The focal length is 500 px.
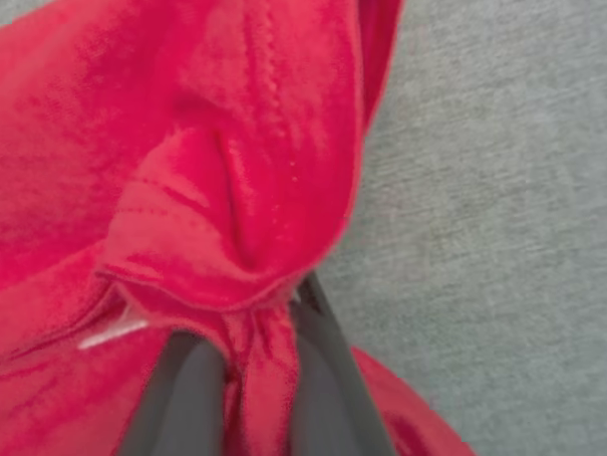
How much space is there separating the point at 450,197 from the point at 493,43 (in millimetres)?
35

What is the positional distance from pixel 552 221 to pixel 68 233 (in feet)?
0.35

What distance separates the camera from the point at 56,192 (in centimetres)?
11.0

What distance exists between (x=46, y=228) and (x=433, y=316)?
0.09 m

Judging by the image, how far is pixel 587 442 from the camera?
0.363 feet

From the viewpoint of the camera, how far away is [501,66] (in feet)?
0.36

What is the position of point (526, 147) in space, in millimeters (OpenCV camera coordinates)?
(46, -17, 110)

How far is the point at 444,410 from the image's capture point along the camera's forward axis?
11.2 centimetres

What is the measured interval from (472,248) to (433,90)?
0.04 m

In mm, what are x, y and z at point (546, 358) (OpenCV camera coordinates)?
(49, 26, 110)

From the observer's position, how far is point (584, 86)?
109 millimetres

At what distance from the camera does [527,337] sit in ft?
0.36

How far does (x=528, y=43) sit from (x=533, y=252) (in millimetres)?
45

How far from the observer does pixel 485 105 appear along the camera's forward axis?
0.11m

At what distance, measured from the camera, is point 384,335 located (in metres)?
0.11

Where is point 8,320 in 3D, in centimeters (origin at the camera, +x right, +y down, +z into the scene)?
(-7.0, 2.2, 11.1)

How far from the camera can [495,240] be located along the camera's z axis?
0.362 ft

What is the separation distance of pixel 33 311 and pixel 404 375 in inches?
3.36
